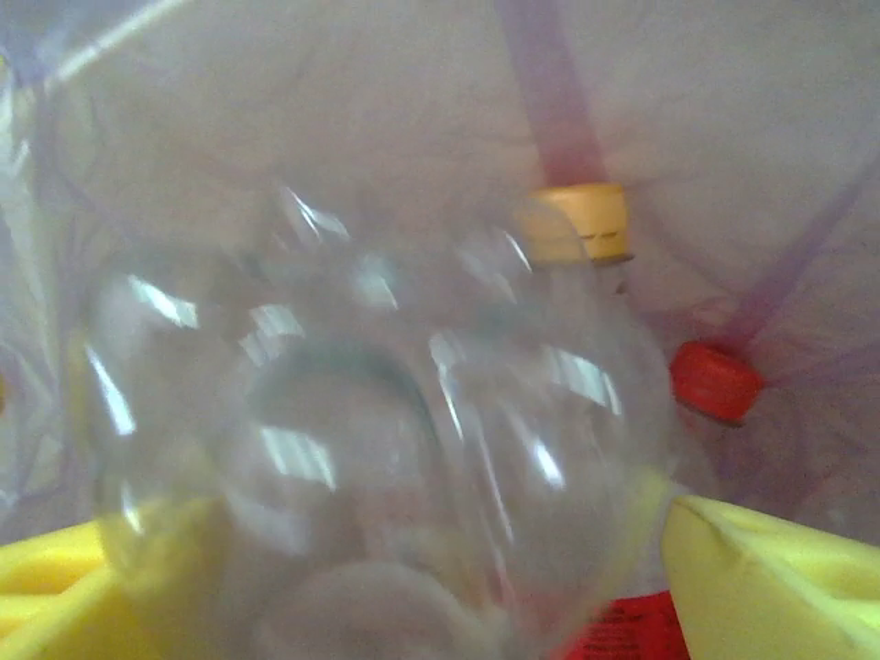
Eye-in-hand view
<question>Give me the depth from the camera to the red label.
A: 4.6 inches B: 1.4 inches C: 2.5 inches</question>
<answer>A: 4.6 inches</answer>
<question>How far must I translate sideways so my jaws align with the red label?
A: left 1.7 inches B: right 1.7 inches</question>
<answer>B: right 1.7 inches</answer>
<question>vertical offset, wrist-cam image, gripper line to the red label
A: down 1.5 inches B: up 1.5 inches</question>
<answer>A: down 1.5 inches</answer>
